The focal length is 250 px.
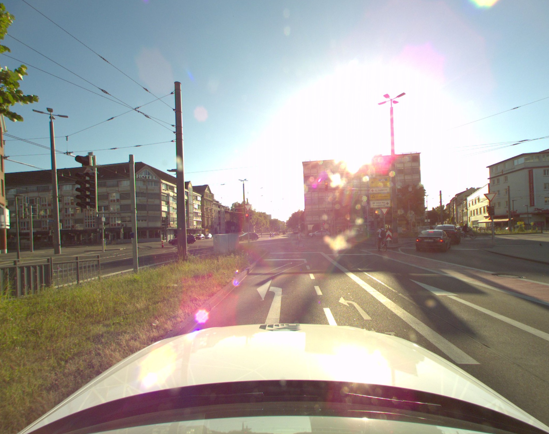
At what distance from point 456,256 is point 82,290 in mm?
16039

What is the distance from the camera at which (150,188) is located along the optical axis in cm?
6468

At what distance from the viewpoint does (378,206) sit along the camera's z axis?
908 inches

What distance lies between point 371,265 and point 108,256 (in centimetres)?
1971

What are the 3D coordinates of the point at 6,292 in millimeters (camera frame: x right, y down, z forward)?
(-5291, 1478, 4862)

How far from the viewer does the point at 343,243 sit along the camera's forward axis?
84.3 feet

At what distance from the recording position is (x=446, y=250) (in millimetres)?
15501

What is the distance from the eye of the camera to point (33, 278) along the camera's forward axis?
5649 mm

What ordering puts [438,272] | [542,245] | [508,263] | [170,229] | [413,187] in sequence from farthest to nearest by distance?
[170,229] → [413,187] → [542,245] → [508,263] → [438,272]

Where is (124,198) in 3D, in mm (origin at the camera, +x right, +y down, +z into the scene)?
(-37373, -4417, 62576)

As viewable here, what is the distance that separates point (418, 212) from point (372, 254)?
47.7 metres

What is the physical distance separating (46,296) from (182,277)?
3266 millimetres

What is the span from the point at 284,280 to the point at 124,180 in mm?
67559

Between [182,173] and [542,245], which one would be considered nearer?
[182,173]

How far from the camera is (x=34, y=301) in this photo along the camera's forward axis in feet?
17.1

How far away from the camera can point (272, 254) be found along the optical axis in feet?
52.3

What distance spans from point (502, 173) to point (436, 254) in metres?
63.3

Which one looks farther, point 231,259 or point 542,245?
point 542,245

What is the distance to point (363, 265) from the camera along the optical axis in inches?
415

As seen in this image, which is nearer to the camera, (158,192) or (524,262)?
(524,262)

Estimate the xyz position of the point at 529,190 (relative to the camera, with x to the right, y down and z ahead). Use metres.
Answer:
(52.99, -5.28, 51.38)

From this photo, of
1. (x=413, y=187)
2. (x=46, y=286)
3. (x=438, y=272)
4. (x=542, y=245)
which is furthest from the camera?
(x=413, y=187)

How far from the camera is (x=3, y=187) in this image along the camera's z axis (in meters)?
34.3
